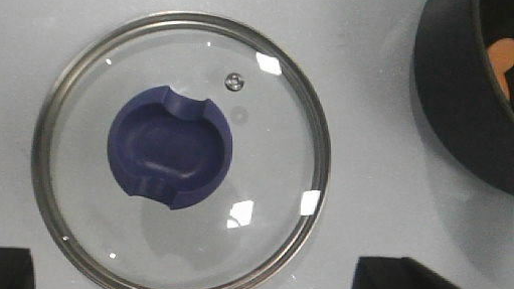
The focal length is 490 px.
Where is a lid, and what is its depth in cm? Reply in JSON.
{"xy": [182, 152], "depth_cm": 24.6}
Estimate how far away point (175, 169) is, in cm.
24.5
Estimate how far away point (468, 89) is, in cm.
22.4
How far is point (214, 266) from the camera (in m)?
0.291
